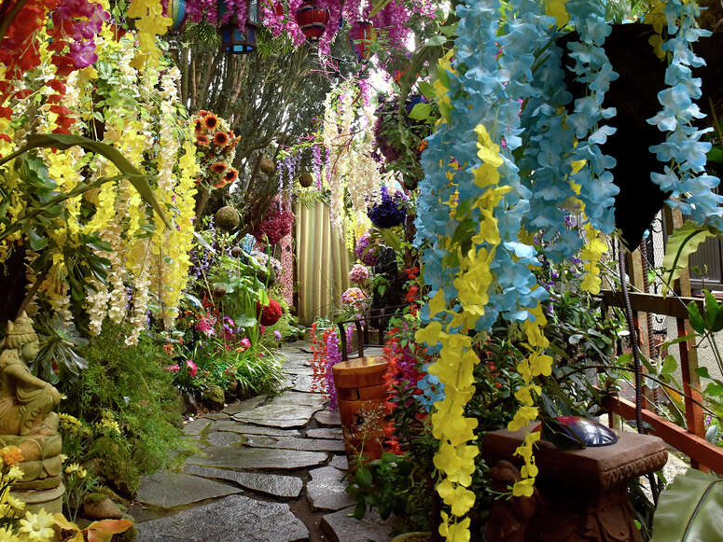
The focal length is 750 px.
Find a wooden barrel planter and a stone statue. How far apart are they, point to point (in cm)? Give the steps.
Wooden barrel planter: pixel (361, 405), depth ~ 296.7 cm
Stone statue: pixel (29, 420), depth ~ 230.0 cm
Difference in the image plane ~ 108.5 cm
Depth difference = 296.7 - 230.0 = 66.7 cm
Straight-line distance = sqrt(difference in the image plane**2 + depth difference**2) = sqrt(108.5**2 + 66.7**2) = 127.4 cm
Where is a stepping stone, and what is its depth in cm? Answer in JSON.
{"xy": [257, 459], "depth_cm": 329.2}
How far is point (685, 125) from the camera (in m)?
1.05
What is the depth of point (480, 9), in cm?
110.0
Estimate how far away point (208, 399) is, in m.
4.37
